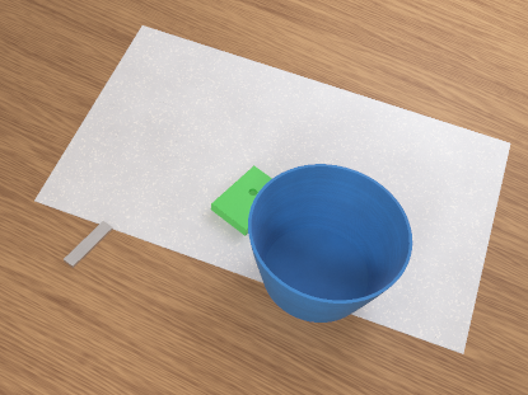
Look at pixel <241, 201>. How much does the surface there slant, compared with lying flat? 0 deg
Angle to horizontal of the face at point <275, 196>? 75 deg
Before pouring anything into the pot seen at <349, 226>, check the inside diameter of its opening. 15.4 centimeters
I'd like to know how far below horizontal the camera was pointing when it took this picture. 54 deg
